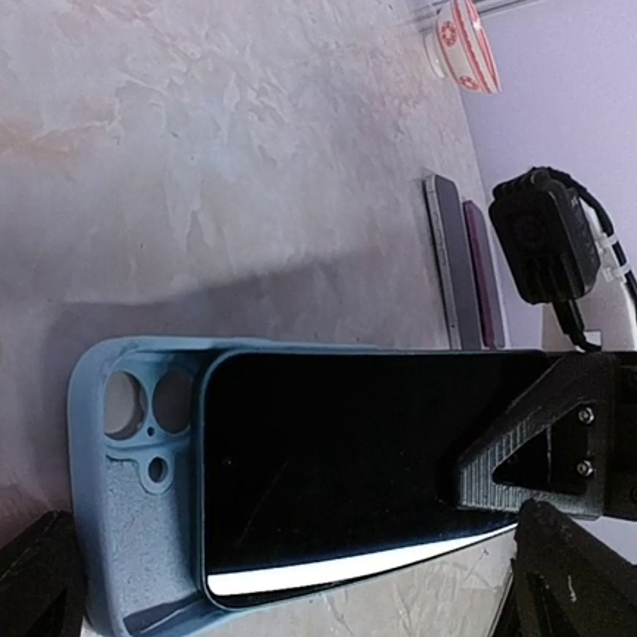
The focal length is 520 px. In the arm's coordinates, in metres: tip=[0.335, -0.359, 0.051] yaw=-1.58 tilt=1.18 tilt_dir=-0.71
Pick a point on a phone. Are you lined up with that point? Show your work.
Phone: pixel (328, 449)
Going straight down, the gripper lands at: (154, 524)
Gap right in the image ≈ 0.037 m
Gap up in the image ≈ 0.019 m
Image right, in the arm's axes = (cos(yaw), sin(yaw)) = (cos(-1.58), sin(-1.58)) = (-0.009, -1.000)
Image up, in the arm's axes = (-sin(yaw), cos(yaw)) = (1.000, -0.009)
Move = gap right * image right + gap up * image up = 0.037 * (-0.009, -1.000) + 0.019 * (1.000, -0.009) = (0.019, -0.037) m
Goal = tip + move = (0.335, -0.359) + (0.019, -0.037) = (0.354, -0.396) m
Distance to move = sqrt(0.019^2 + (-0.037)^2) = 0.042 m
Lined up (within 0.02 m)? 0.042 >= 0.02, so no
